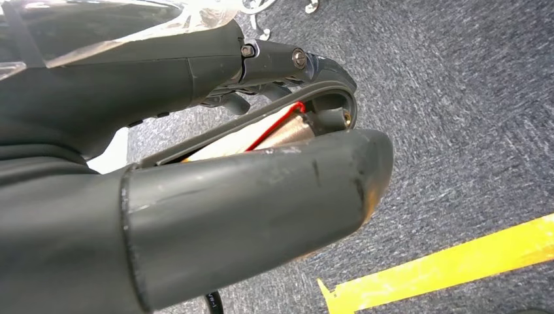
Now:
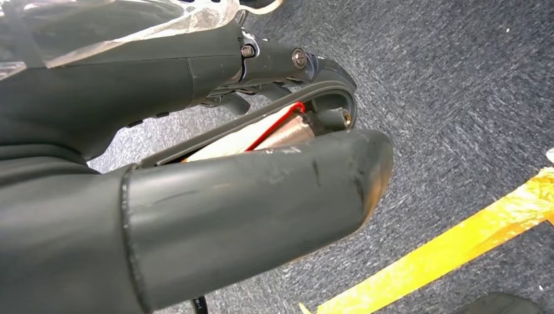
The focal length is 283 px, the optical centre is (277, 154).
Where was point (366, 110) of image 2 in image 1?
[419, 90]
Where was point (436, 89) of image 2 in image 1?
[508, 74]
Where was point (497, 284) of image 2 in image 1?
[540, 300]
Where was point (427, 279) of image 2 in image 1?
[458, 280]
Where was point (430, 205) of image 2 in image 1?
[475, 204]
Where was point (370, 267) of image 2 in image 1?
[397, 256]
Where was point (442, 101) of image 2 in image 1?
[513, 88]
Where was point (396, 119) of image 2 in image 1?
[452, 103]
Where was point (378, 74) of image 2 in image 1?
[439, 50]
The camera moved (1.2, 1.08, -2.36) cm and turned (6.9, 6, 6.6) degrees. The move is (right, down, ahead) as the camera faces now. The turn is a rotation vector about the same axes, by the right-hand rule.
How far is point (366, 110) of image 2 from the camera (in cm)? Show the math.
Same point in image 1: (419, 90)
Lens distortion: small
Corrected for the turn = (419, 90) rotated by (-6.9, -6, -6.6) degrees = (375, 114)
Shift in x = 375 - 366 = 9 px, too small to triangulate
Depth by eye ~ 62.4 cm
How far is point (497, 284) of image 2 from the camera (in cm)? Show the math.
Same point in image 1: (540, 300)
Lens distortion: small
Corrected for the turn = (540, 300) rotated by (-6.9, -6, -6.6) degrees = (519, 300)
Shift in x = 519 - 497 = 22 px
Pixels from centre = 519 - 277 = 242 px
Depth = (focal length * move right - pixels from centre * move ahead) / shift = (283 * 1.2 - 242 * (-2.36)) / 22 = (339.6 - (-571.12)) / 22 = 910.72 / 22 = 41.4 cm
